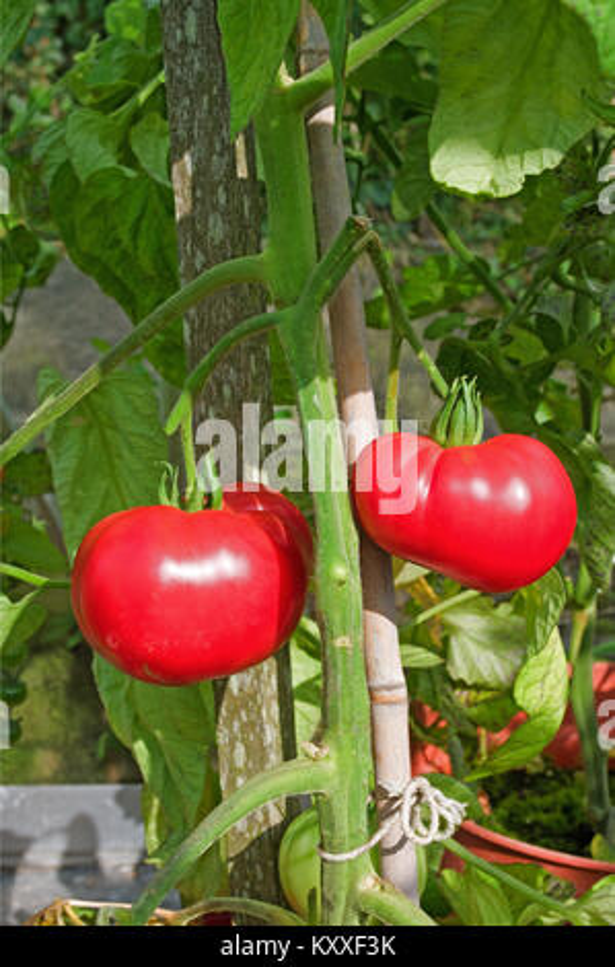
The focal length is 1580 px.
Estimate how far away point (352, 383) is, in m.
0.659
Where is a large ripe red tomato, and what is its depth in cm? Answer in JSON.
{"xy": [192, 587], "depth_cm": 58.7}
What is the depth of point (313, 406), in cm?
60.6
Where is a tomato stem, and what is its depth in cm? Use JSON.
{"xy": [227, 817], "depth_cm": 58.7}
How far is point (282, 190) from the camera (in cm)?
62.4
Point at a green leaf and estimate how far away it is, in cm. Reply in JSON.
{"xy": [167, 756], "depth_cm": 73.3}
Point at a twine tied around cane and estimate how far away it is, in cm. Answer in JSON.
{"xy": [412, 817], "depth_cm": 66.3}
